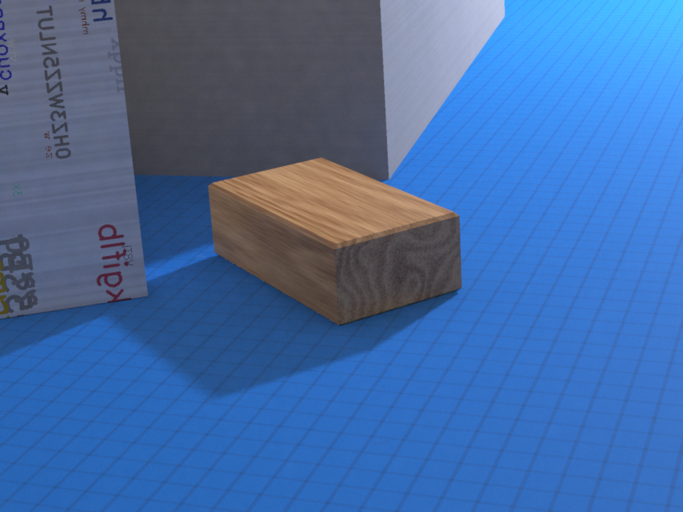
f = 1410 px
<question>Which of the block at (336, 239) and point (315, 48) is the camera farther from?</question>
<answer>Point (315, 48)</answer>
<question>Point (480, 50) vs point (447, 243), which is nearer the lens?</question>
<answer>Point (447, 243)</answer>
<question>Where along the depth axis is point (53, 250), counting from the camera?</question>
<answer>54.4 cm</answer>
<question>camera to point (404, 98) distance pls</question>
<answer>71.6 cm</answer>
<question>What distance is there between point (404, 98) and the block at (336, 239)?</question>
<answer>21.7 cm</answer>
